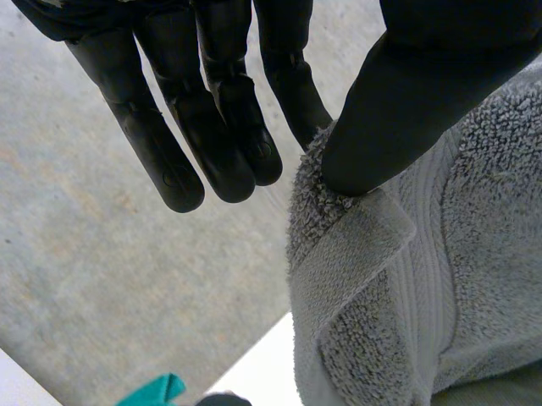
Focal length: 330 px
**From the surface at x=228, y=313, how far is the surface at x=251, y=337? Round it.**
Roughly 8cm.

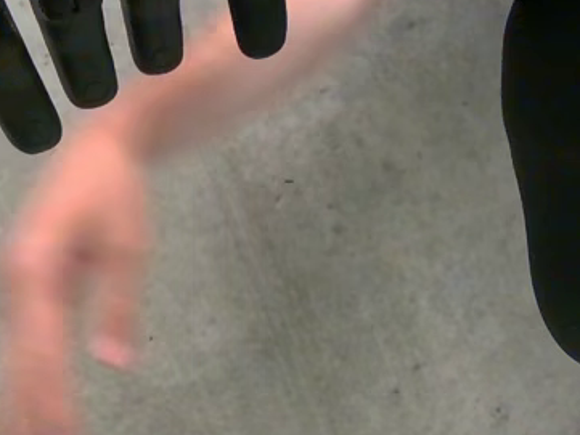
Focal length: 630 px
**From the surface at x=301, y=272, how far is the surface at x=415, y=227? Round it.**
Roughly 16cm.

